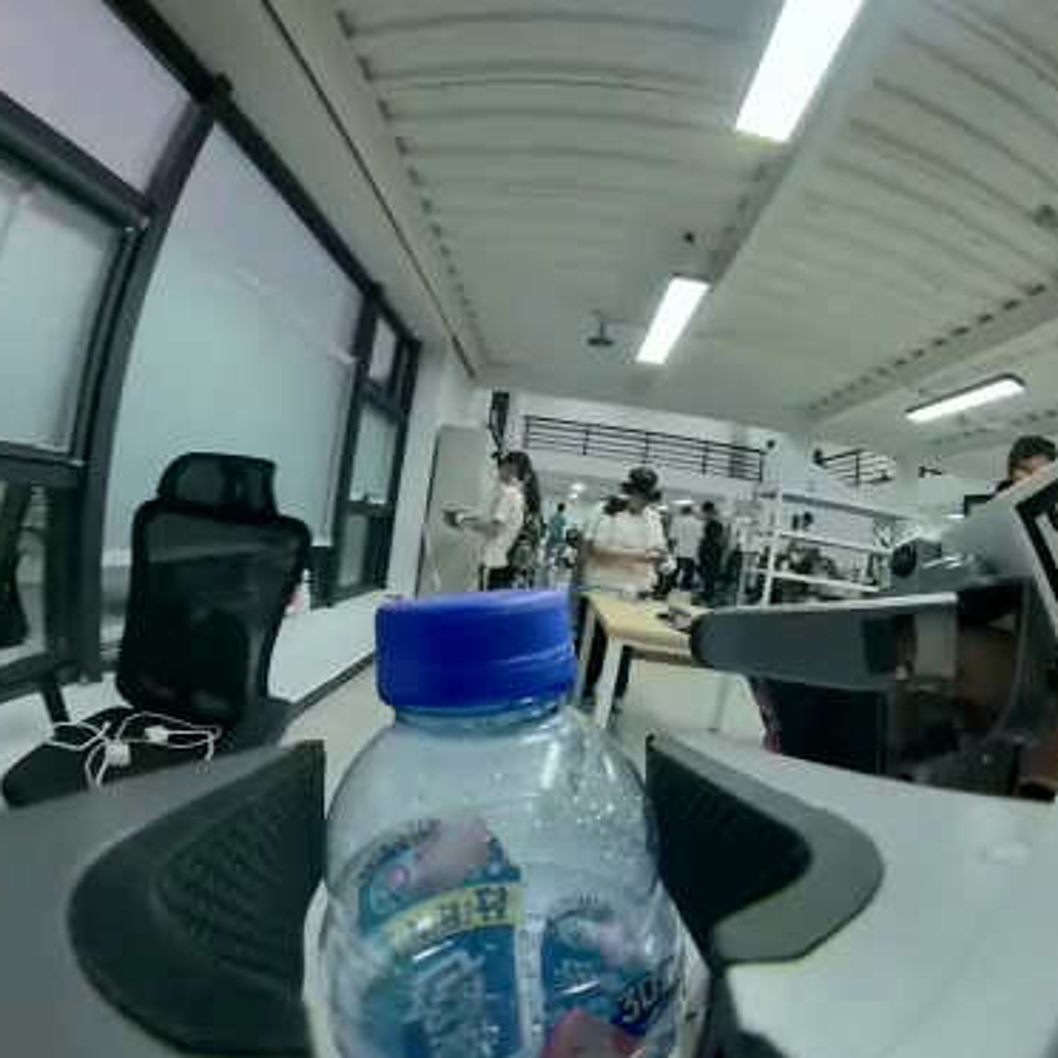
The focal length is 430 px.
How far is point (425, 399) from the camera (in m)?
3.669
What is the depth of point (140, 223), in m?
0.937
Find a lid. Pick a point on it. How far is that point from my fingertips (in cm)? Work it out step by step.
Where the fingertips would meet: pixel (512, 737), depth ≈ 11.0 cm
Lid: pixel (482, 649), depth ≈ 6.8 cm
Forward = object depth − fingertip depth = 6.8 − 11.0 = -4.2 cm
Right of the fingertips ≈ -0.8 cm
Down from the fingertips ≈ -3.6 cm
Distance = √(forward² + right² + down²) = √((-4.2)² + (-0.8)² + (-3.6)²) = 5.6 cm
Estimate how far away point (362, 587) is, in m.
3.500
